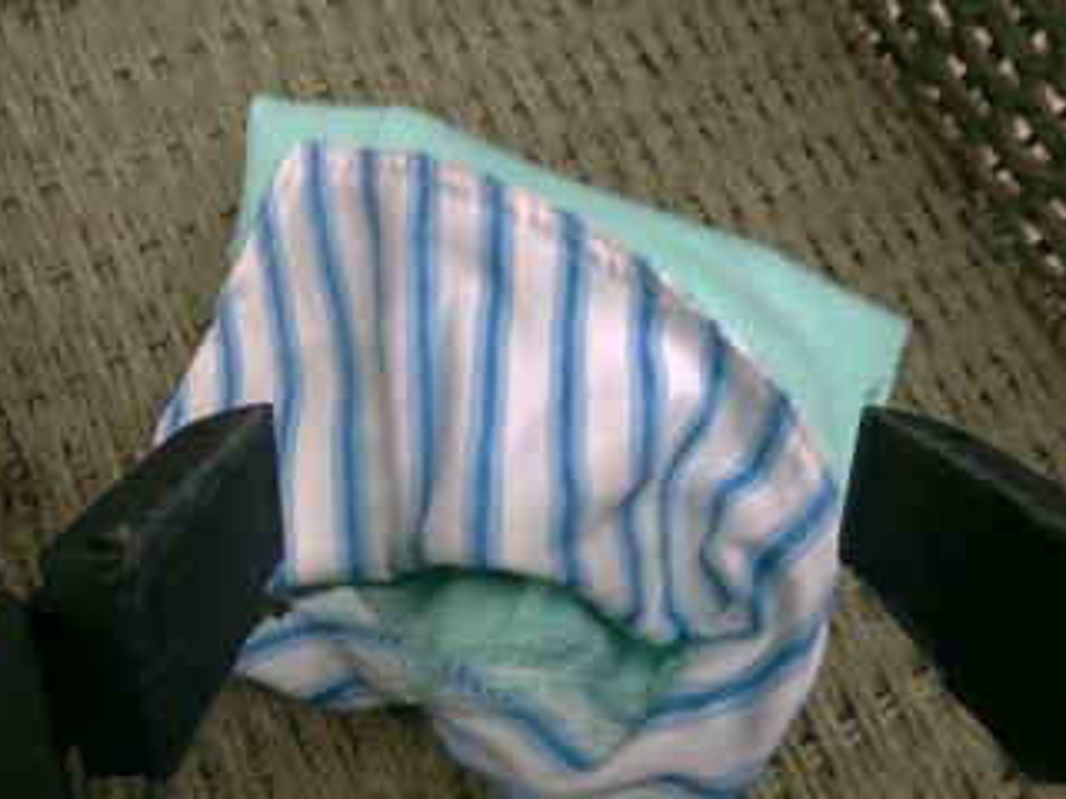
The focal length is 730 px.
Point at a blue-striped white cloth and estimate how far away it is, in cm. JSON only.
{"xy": [541, 431], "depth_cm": 13.1}
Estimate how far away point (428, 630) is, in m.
0.139
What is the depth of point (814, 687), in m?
0.165
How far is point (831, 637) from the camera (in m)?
0.167
